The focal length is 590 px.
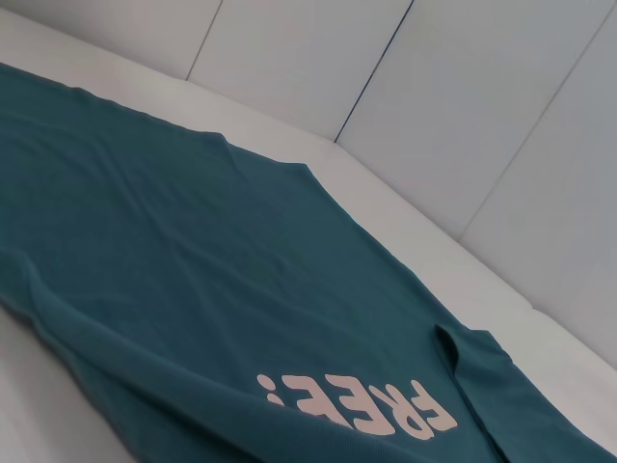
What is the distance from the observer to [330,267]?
0.596 m

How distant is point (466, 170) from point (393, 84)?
27.1cm

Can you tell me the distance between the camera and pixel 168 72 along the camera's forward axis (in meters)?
1.023

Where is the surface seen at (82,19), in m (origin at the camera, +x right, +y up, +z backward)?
(-0.337, 0.330, -0.908)

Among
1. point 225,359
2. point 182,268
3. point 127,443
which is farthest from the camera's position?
point 182,268

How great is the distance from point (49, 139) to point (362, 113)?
0.861 metres

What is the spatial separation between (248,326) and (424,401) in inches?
5.86

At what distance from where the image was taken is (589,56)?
956 millimetres

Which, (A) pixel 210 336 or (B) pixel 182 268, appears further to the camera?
(B) pixel 182 268

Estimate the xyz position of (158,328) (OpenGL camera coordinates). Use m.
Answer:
(-0.087, -0.056, -0.355)

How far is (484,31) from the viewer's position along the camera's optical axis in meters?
1.099

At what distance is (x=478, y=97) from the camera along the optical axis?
108.7 centimetres

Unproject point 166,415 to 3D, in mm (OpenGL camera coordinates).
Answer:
(-68, -89, -294)

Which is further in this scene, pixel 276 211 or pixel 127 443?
pixel 276 211

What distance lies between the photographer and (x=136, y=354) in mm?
322

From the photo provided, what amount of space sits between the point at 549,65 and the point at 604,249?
13.06 inches

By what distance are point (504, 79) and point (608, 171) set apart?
258 millimetres

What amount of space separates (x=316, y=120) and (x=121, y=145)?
720 mm

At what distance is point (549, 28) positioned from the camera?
101.2 centimetres

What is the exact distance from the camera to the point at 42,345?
0.969ft

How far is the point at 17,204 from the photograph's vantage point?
1.310ft

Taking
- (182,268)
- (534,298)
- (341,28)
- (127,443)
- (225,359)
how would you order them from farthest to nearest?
(341,28), (534,298), (182,268), (225,359), (127,443)

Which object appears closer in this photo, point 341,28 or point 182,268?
point 182,268
